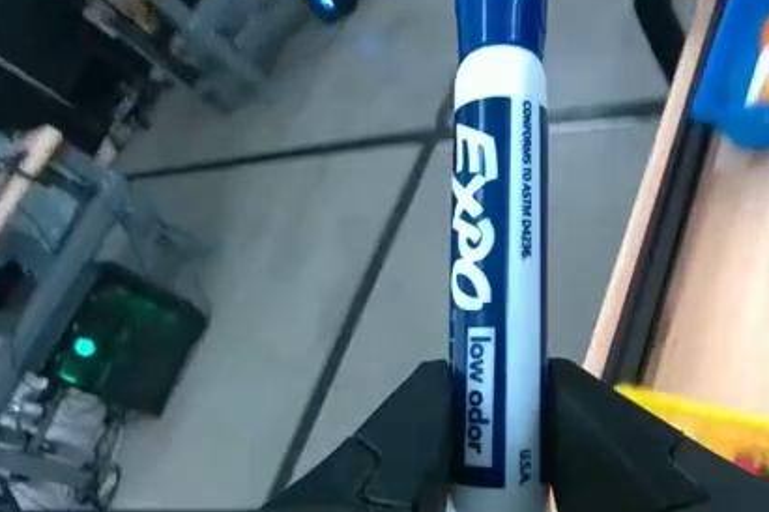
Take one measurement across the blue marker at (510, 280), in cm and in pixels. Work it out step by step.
True size ≈ 1.5 cm
Endpoints: (449, 279), (545, 281)
Size in pixels = √((545 − 449)² + (281 − 279)²) = 96 px
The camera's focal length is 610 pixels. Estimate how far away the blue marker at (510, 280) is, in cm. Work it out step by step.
Depth = focal length × true size ÷ size in pixels = 610 × 1.5 ÷ 96 = 9.5 cm
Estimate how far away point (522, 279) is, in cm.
9.5
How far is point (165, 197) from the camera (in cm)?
369.8
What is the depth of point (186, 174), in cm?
368.0
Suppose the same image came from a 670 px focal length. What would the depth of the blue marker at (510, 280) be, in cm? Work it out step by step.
Depth = focal length × true size ÷ size in pixels = 670 × 1.5 ÷ 96 = 10.5 cm
